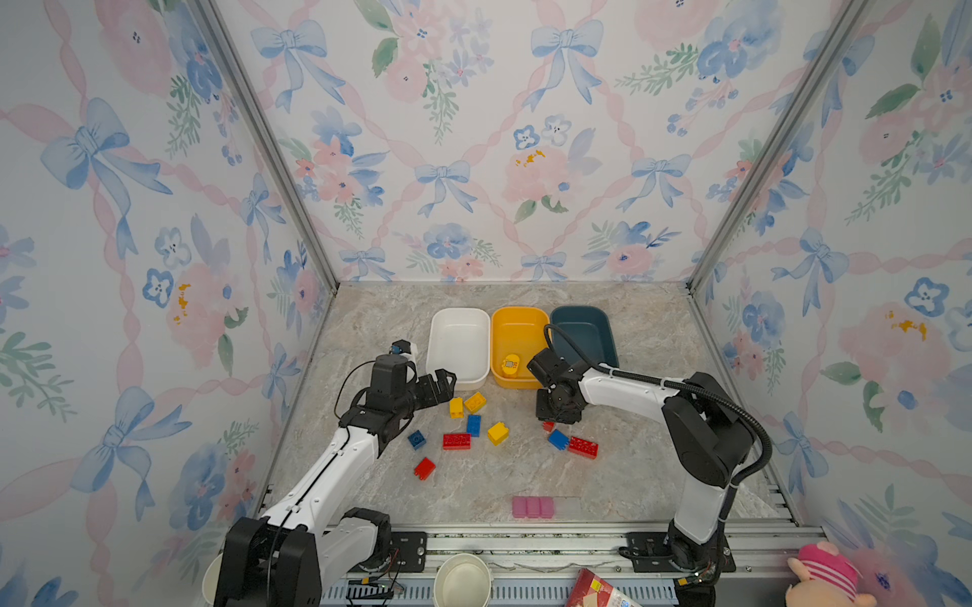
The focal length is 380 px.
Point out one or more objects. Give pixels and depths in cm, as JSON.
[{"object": "red long brick", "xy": [581, 446], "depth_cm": 88.5}, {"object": "blue small brick", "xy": [416, 440], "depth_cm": 88.5}, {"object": "yellow brick studs up", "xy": [477, 401], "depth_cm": 95.6}, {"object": "red small brick", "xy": [425, 467], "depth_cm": 86.2}, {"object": "pink block strip", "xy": [522, 507], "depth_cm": 80.0}, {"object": "yellow brick", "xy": [499, 433], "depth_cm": 89.2}]
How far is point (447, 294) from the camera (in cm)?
120.6
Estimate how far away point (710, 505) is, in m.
0.566
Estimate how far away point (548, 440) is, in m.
0.905
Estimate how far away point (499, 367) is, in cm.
101.6
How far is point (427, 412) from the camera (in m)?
0.951
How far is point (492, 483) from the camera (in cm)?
84.5
